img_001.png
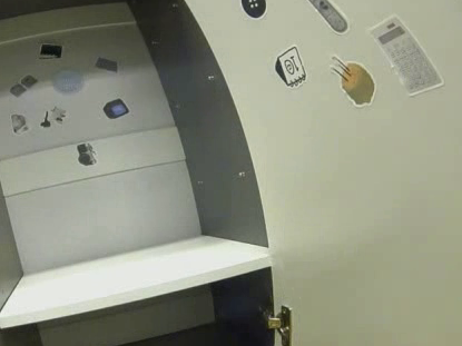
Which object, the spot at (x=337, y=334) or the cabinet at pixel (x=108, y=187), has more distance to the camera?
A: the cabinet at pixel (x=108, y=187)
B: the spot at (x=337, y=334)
A
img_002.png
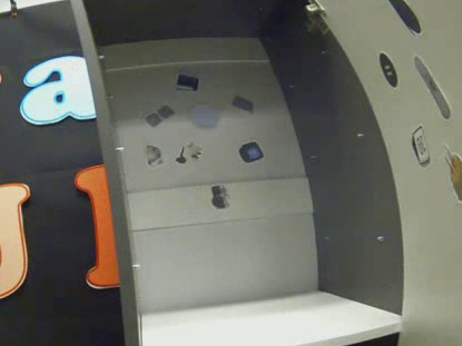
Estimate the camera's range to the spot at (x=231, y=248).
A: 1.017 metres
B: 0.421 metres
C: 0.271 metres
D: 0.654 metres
D
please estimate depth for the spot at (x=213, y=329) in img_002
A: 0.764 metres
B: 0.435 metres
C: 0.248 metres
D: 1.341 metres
B
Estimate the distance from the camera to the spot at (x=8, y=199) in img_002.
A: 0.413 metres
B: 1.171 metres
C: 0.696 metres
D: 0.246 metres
C
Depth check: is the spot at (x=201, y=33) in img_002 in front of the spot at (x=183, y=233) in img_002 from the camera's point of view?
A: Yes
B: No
B
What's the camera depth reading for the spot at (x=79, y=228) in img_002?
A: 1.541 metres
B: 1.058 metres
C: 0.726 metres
C
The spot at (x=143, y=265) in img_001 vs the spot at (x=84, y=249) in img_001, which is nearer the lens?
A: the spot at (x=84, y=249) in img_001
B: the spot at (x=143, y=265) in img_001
B
